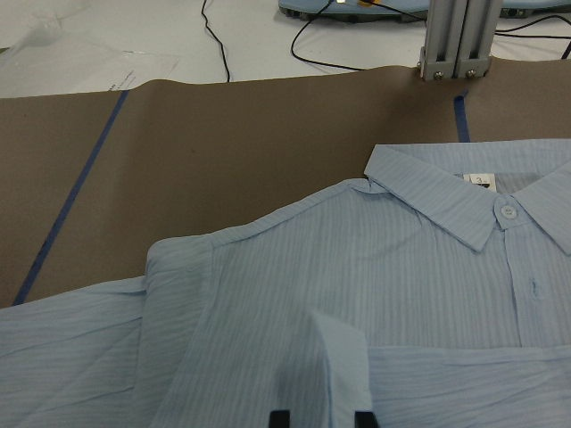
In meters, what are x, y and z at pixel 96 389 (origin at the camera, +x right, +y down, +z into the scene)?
(-0.142, 0.133, 0.309)

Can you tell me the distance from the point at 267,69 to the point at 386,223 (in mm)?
441

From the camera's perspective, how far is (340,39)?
0.713 m

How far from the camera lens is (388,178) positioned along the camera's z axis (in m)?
0.377

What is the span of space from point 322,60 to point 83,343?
553 mm

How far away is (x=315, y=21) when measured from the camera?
75.7 cm

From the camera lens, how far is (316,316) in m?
0.314

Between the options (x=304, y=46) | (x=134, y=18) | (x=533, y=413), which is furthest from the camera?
(x=134, y=18)

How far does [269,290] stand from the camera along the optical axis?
0.335 metres

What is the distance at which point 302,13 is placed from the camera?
0.747m

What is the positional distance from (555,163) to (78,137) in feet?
1.665

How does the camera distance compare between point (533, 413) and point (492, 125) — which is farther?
point (492, 125)

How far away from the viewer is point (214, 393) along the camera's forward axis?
294 millimetres

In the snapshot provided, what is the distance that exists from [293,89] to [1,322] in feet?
1.222

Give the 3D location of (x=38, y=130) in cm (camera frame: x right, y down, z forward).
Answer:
(-31.1, -10.3, 51.6)

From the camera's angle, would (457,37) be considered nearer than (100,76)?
Yes

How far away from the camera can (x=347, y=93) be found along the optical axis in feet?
1.520

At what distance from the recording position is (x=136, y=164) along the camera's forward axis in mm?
449

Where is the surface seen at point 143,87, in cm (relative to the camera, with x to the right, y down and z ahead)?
(-18.3, -16.0, 52.7)

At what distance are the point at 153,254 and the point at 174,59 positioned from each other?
51.0 centimetres

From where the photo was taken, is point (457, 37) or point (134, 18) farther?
point (134, 18)

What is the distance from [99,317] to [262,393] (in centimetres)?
15.5

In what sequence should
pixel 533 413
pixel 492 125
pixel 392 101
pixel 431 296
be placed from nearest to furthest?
pixel 533 413, pixel 431 296, pixel 492 125, pixel 392 101
